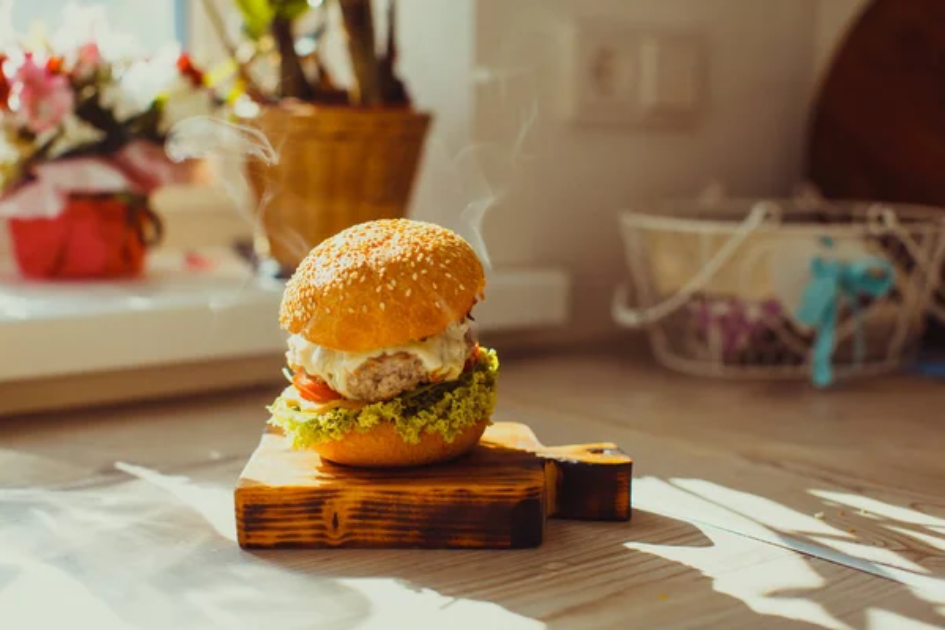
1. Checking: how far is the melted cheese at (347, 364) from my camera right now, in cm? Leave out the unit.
89.4
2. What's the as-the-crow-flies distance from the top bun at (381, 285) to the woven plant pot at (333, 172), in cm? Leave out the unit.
36.9
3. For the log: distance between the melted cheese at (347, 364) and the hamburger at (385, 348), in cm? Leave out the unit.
2.1
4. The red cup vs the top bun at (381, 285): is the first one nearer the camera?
no
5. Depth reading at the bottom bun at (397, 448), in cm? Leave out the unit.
89.4
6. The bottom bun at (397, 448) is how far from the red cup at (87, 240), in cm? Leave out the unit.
48.2
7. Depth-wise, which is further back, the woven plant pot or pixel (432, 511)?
woven plant pot
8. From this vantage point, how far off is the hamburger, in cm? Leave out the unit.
89.2
